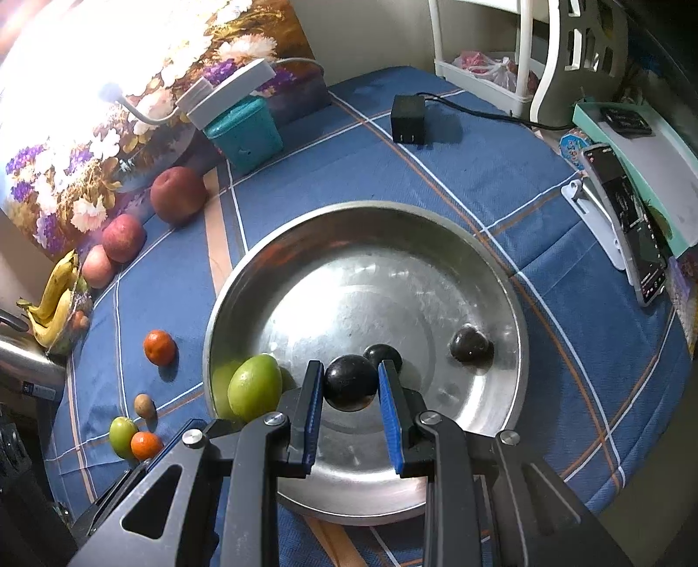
is the surface at (314, 357) closer than 400 mm to the camera Yes
is the surface at (249, 370) closer than 100 mm to the camera No
is the surface at (214, 170) closer than 530 mm to the camera Yes
is the surface at (388, 134) closer than 100 mm to the camera No
is the surface at (490, 233) closer than 88 mm to the camera No
